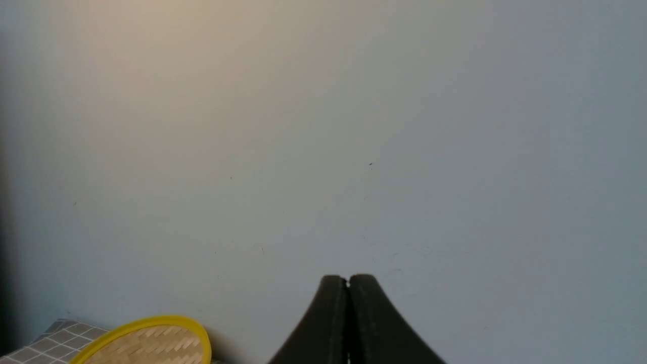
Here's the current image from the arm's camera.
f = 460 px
How much distance separates the camera from point column 108, row 217 in centimeters? Number only. -> 92.7
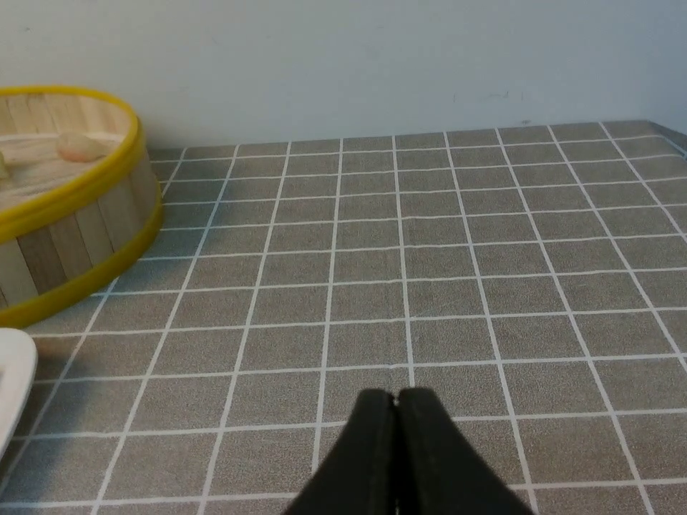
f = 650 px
How much distance separates the camera from point column 281, row 276 in centimeters? Number only. -> 42.1
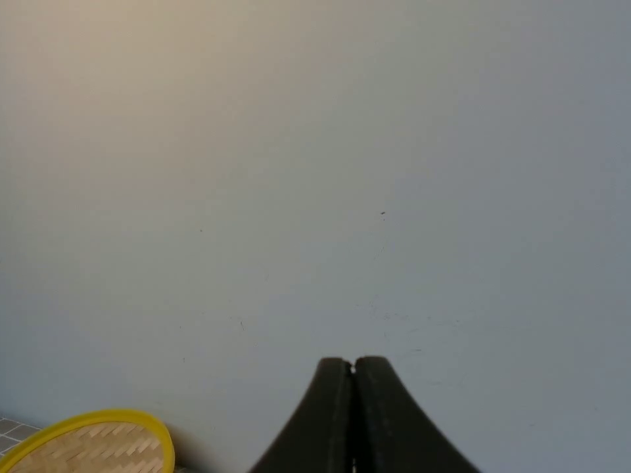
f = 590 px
How much distance separates the camera from point column 164, row 339 in centimeters? Number only. -> 84.4
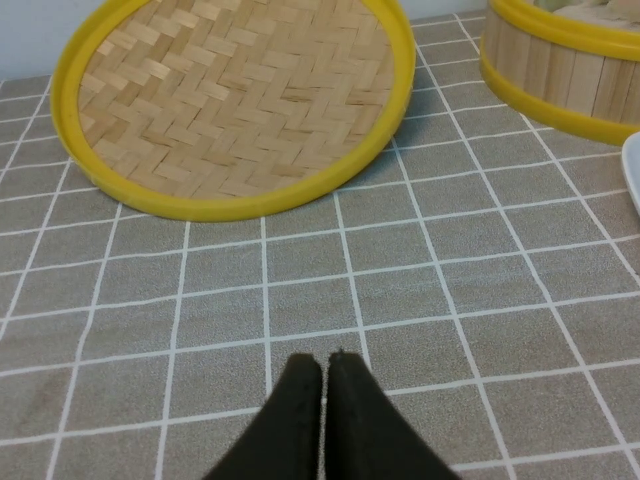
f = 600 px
How much distance separates the camera from point column 416, row 405 in centimeters? Number only. -> 26.3
